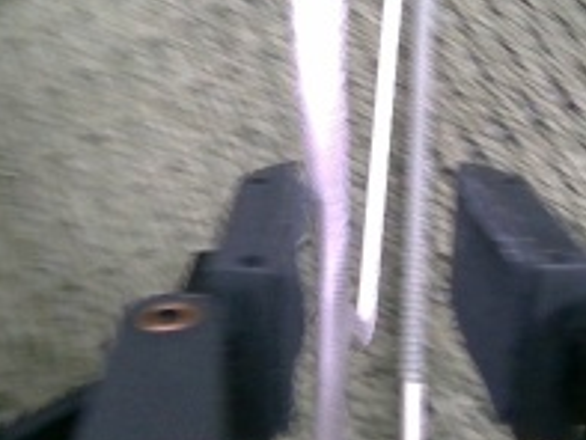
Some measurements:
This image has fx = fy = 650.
If I'm looking through this camera, how far away is the spot at (560, 165)?
Answer:
0.207 metres
How far does the spot at (551, 269) lie from the point of view of this shot?
Answer:
0.077 metres
Any idea how far the spot at (560, 165) is from the spot at (492, 233)?
Answer:
0.135 metres
Depth reading at the spot at (539, 379)?
Answer:
0.080 metres
